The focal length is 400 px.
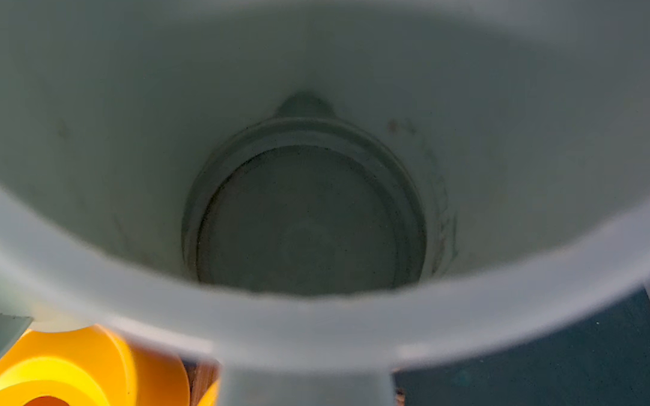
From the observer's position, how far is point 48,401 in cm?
21.9

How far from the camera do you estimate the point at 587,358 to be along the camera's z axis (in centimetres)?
50.5

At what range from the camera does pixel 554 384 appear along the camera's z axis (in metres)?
0.491

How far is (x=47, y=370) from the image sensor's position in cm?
21.7

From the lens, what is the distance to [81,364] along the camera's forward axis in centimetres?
21.9

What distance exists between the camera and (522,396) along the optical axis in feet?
1.583

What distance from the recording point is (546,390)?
1.600 ft
